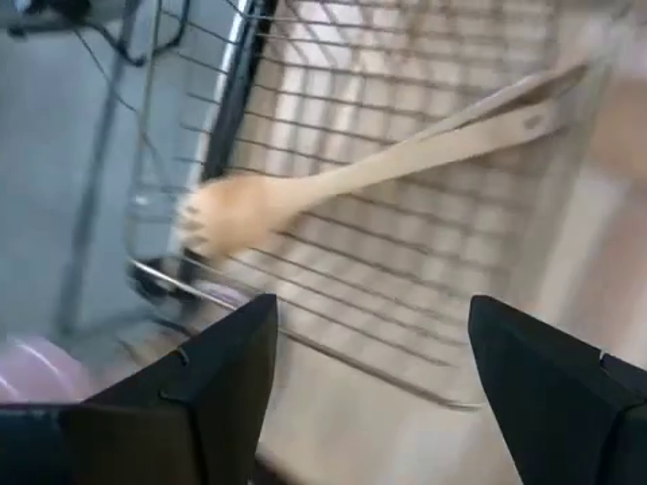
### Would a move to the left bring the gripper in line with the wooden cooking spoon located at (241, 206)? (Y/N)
Y

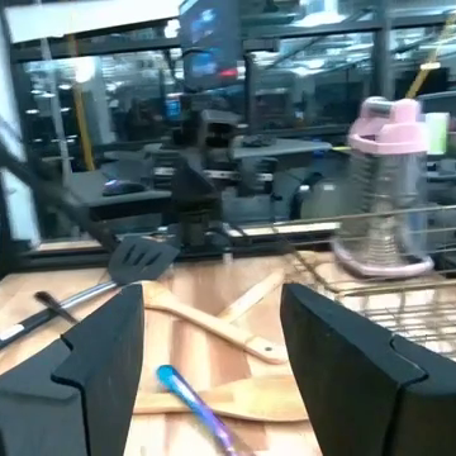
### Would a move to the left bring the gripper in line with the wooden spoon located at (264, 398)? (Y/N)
N

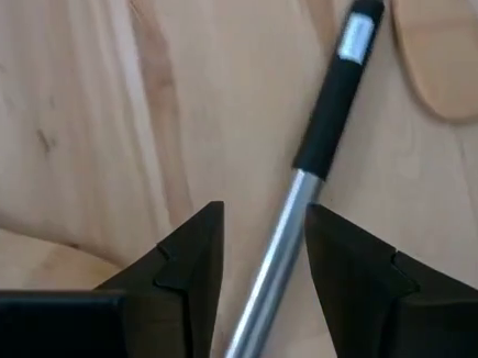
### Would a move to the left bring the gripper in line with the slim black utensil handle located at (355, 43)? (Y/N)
N

